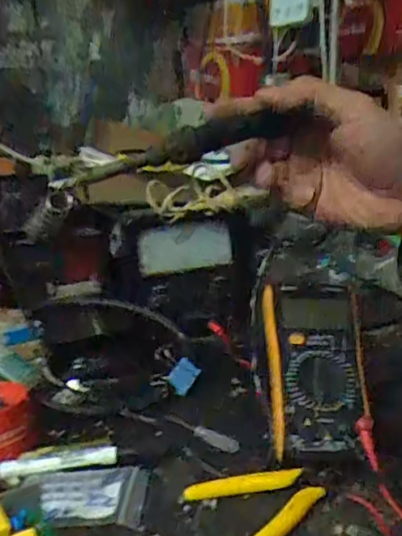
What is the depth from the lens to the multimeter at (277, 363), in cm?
48.3
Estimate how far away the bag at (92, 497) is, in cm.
42.8
